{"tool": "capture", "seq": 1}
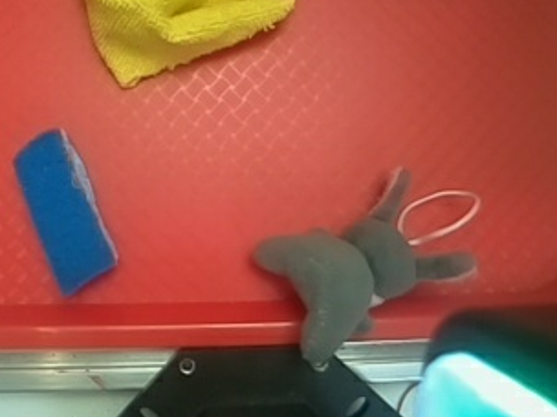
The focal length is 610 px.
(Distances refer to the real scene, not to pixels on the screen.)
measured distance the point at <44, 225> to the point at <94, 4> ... 10.5 cm
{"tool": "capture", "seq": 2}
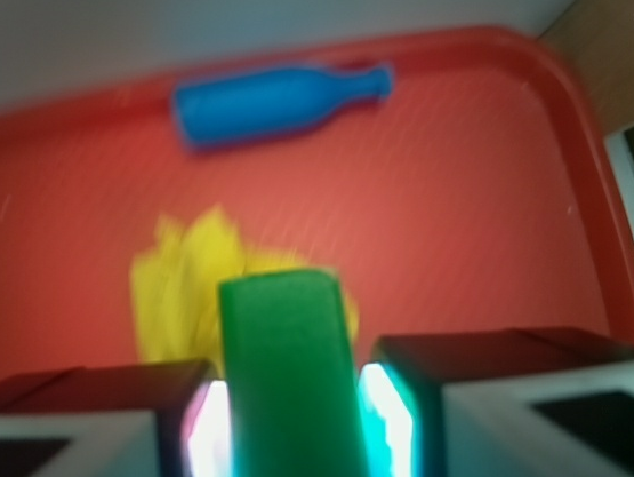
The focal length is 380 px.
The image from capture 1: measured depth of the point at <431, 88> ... 30.6 cm
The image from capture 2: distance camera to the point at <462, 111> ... 22.0 cm
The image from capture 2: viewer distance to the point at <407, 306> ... 19.8 cm
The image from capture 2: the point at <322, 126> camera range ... 20.9 cm
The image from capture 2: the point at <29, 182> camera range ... 18.9 cm
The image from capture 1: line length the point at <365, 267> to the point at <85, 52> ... 16.6 cm
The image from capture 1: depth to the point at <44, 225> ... 27.2 cm
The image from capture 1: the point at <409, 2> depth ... 30.5 cm
